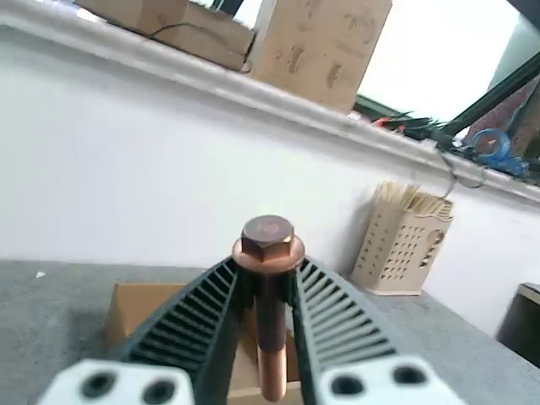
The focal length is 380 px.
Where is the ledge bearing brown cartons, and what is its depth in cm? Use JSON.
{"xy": [321, 46], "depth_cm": 47.3}
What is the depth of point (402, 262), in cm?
68.4
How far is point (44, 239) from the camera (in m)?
0.439
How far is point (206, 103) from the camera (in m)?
0.477
